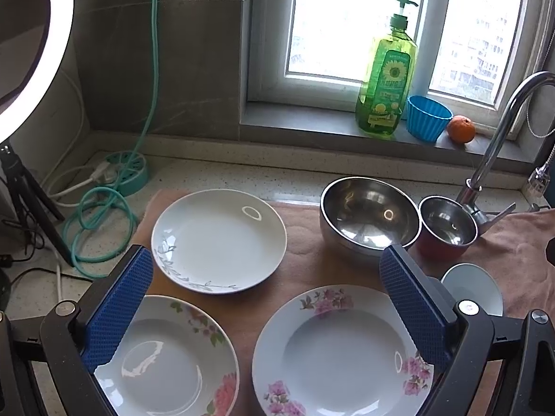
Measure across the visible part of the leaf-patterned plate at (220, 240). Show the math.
Real size ~ 18.1 cm
Edges: (151, 241), (287, 241)
Apparent size = 287 - 151 = 136 px
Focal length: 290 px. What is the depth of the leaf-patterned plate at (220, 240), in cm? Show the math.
Distance from the camera = focal length * real size / apparent size = 290 * 18.1 / 136 = 38.6 cm
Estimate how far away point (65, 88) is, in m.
0.470
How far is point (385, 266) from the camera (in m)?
0.106
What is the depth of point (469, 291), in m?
0.293
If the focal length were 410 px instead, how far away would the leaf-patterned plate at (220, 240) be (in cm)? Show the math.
Distance from the camera = focal length * real size / apparent size = 410 * 18.1 / 136 = 54.6 cm
